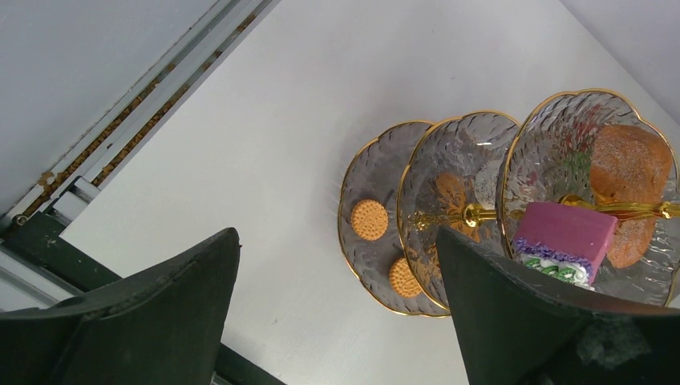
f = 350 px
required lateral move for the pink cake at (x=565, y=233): Right.
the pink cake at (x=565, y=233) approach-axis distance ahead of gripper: 1.0 in.
